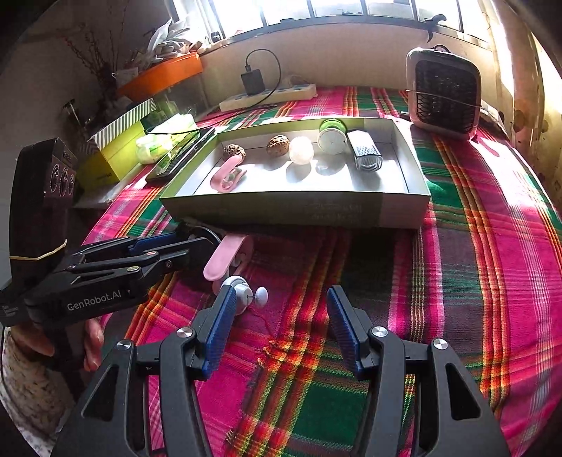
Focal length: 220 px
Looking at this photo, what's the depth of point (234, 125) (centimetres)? Roughly 39.6 cm.
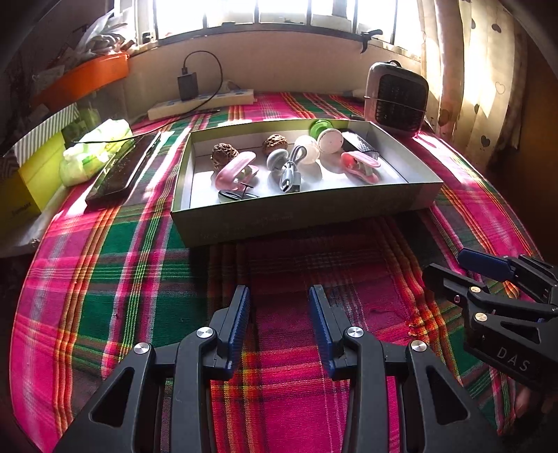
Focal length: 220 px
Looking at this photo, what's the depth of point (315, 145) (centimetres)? Roughly 21.4 cm.
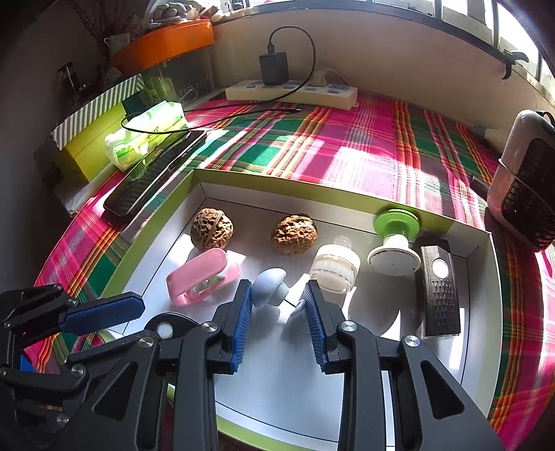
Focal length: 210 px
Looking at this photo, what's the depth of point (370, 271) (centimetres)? Roughly 13.1 cm.
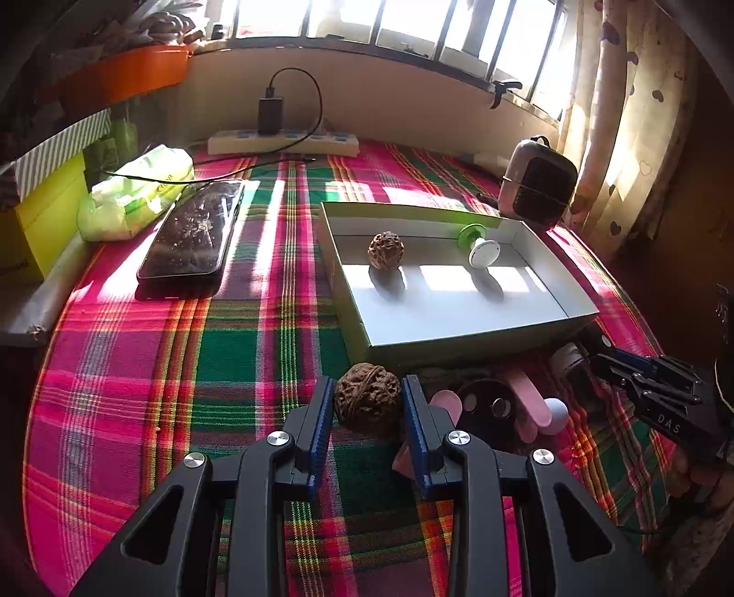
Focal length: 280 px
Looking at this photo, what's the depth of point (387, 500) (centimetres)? Roughly 11.8 cm.
